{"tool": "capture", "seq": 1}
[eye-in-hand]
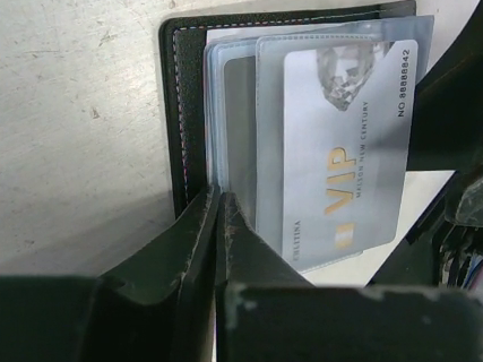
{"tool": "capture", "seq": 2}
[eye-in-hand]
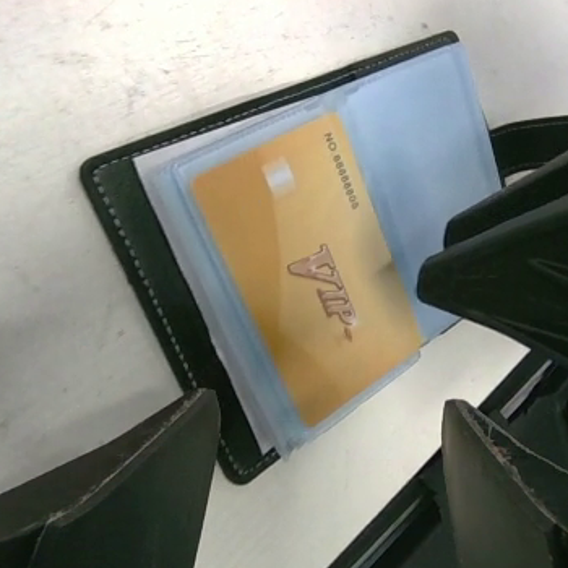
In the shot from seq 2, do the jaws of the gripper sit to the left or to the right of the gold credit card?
right
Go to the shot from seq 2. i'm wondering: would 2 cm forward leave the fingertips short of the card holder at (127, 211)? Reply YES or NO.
YES
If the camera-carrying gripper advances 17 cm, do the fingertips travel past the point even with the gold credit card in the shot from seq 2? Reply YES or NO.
YES
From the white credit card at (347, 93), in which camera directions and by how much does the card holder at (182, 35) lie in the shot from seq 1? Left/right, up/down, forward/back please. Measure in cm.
5.4 cm to the left; 1.4 cm up; 2.3 cm back
